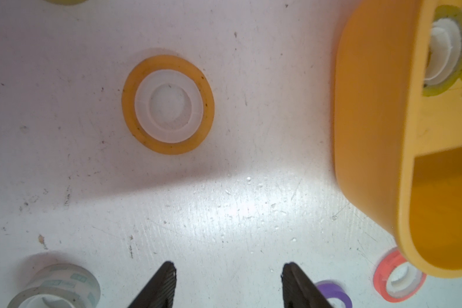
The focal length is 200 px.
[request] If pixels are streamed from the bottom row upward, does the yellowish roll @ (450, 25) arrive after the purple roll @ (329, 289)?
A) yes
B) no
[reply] A) yes
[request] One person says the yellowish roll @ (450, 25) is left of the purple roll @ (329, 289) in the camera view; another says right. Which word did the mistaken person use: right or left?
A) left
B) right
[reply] A) left
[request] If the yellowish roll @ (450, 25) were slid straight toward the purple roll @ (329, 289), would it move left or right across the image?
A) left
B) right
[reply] A) left
